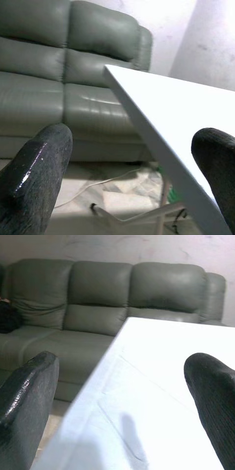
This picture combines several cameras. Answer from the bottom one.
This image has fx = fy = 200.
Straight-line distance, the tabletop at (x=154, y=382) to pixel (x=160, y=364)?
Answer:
7.4 centimeters
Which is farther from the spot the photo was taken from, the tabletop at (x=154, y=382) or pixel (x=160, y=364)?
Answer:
Pixel (x=160, y=364)
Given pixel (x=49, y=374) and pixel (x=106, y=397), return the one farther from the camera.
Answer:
Pixel (x=106, y=397)
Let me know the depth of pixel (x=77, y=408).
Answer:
24.6 centimeters
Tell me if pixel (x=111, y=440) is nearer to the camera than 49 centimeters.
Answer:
Yep
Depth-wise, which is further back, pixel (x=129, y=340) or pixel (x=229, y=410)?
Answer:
Pixel (x=129, y=340)
